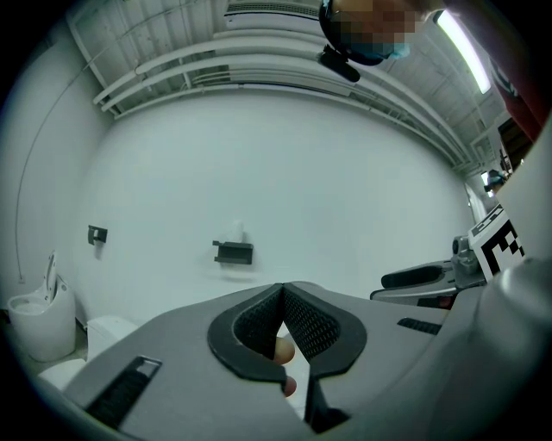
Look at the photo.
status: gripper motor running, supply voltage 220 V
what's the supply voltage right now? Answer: the supply voltage is 220 V.
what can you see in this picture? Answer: there's a gripper with black textured fingers, a white wall with dark fixtures on it, ceiling pipes, a ceiling light, a white bin, a black and white marker and part of a person.
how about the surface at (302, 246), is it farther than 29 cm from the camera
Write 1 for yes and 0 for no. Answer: 1
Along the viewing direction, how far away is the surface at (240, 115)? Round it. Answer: 84 cm, roughly.
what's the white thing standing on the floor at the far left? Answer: a white bin
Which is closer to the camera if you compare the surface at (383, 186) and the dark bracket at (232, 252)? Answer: The dark bracket at (232, 252), by the look of it.
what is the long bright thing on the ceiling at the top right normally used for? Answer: it's a light, used to light up the room.
